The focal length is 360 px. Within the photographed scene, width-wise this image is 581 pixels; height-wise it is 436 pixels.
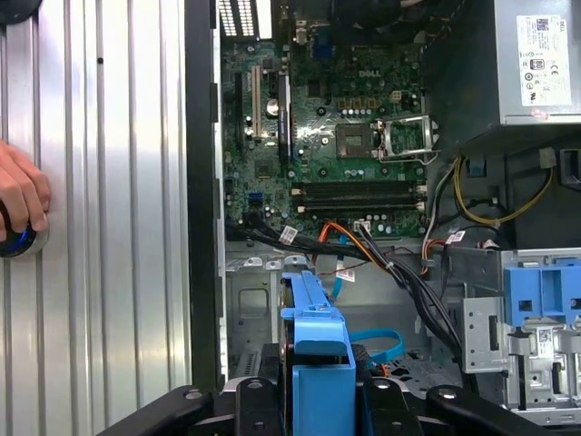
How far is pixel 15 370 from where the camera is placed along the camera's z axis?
435mm

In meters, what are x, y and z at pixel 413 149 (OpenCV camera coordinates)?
(0.152, -0.091, 0.439)

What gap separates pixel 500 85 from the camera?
0.30 m

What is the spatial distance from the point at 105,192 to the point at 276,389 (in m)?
0.41

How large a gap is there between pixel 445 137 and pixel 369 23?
0.483 ft

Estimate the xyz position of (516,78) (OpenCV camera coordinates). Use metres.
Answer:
(0.192, -0.123, 0.301)

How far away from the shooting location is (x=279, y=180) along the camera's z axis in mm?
435

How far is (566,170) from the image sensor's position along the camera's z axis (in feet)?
1.01

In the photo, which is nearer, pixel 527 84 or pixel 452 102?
pixel 527 84

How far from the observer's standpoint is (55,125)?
450mm

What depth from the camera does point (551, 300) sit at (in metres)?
0.29

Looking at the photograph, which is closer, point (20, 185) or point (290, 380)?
point (290, 380)

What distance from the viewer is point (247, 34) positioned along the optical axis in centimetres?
42.6

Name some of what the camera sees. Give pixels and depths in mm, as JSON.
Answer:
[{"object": "disk", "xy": [320, 359], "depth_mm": 124}]

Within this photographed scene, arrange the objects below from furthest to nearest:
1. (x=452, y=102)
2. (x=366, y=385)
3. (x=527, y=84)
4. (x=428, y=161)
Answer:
(x=428, y=161) → (x=452, y=102) → (x=527, y=84) → (x=366, y=385)

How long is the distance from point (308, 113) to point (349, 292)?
0.23 metres

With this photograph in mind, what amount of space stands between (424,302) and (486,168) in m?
0.22

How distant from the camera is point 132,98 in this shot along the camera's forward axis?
45.4cm
